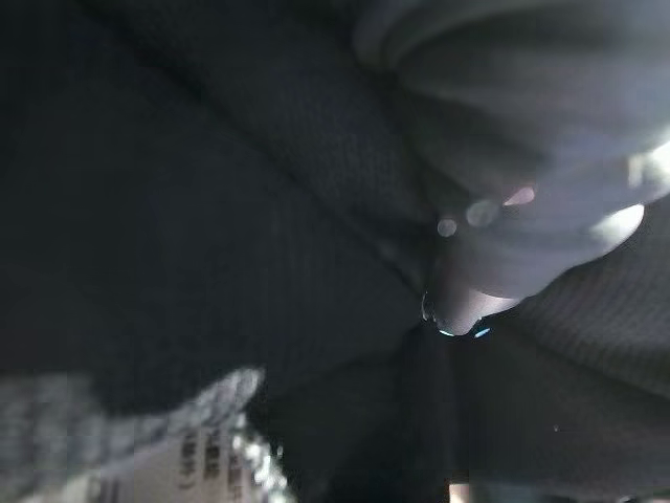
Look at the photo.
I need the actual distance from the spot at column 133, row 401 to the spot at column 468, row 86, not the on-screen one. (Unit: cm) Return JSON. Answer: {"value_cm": 11.3}
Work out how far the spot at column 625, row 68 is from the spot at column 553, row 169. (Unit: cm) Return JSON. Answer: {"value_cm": 3.5}
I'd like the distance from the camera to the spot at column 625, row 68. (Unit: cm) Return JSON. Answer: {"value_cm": 7.8}
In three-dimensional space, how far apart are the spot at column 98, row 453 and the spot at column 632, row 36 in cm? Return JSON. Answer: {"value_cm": 15.7}
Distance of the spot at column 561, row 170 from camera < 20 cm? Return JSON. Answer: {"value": true}
